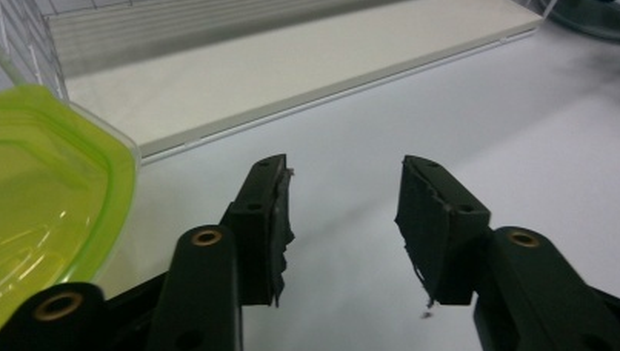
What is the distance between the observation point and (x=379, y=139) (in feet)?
0.693

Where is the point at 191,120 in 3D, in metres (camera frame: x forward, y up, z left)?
(0.187, 0.031, 0.067)

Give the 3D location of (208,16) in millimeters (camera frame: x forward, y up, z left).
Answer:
(256, 124, 79)

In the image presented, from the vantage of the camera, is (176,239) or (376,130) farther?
(376,130)

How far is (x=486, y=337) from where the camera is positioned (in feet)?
0.232

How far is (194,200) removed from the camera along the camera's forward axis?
0.563 ft

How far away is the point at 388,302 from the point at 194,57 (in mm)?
191

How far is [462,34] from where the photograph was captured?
0.905 feet

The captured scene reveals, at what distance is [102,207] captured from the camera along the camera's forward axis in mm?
98

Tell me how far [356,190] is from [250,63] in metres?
0.113

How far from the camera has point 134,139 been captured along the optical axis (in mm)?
175

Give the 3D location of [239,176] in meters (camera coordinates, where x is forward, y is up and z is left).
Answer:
(0.184, 0.000, 0.039)

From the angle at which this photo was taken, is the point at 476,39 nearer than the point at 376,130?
No

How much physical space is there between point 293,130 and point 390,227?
8.4 cm

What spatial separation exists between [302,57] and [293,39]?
24 millimetres

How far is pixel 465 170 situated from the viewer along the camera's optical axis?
20.2cm

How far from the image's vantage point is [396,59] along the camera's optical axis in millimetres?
243

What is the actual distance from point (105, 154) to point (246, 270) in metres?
0.067

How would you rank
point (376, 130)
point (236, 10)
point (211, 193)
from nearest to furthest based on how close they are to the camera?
point (211, 193)
point (376, 130)
point (236, 10)

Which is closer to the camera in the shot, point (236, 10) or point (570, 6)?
point (236, 10)

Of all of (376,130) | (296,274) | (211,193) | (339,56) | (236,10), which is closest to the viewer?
(296,274)

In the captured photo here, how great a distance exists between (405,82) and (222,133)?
5.66 inches

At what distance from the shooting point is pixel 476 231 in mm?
74
